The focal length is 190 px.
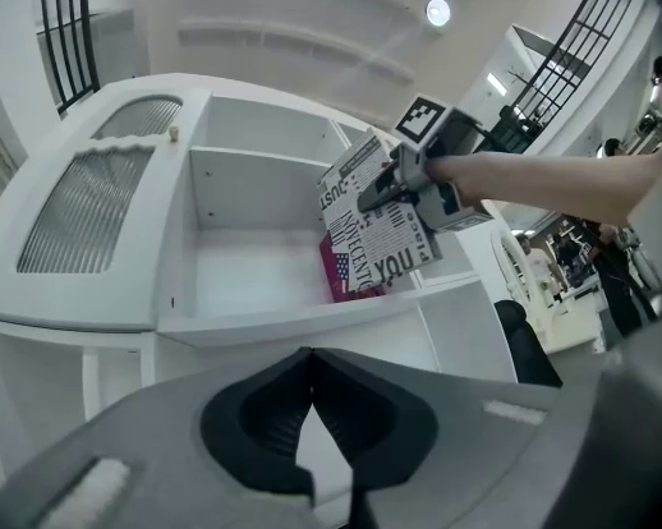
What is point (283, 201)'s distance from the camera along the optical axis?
18.25 inches

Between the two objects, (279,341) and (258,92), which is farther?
(258,92)

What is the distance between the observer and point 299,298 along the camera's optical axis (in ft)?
1.626

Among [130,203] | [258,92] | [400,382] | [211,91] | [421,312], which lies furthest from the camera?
[258,92]

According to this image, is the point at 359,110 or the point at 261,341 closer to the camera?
the point at 261,341

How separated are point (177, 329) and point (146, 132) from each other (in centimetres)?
39.0

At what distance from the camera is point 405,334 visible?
0.590m

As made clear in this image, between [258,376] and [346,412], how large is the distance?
0.147ft

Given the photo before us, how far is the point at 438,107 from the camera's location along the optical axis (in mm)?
166

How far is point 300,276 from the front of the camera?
52.6 cm

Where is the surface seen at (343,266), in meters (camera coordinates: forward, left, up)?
(0.346, -0.022, -0.003)

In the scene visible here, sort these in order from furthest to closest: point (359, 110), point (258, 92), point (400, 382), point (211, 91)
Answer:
point (359, 110) > point (258, 92) > point (211, 91) > point (400, 382)

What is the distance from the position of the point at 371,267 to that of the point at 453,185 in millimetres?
161

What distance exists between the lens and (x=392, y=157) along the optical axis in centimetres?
23.1

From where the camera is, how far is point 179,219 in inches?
9.69

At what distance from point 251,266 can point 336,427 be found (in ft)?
1.477

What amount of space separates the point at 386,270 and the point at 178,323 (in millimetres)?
273

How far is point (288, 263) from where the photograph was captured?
1.725ft

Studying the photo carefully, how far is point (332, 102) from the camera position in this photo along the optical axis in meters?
3.312

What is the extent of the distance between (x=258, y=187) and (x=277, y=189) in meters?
0.046

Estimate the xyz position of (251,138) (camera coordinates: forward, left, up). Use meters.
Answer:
(0.546, 0.264, 0.432)

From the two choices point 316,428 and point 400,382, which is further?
point 316,428

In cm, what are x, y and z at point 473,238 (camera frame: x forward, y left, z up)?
(100.1, -82.9, 14.4)
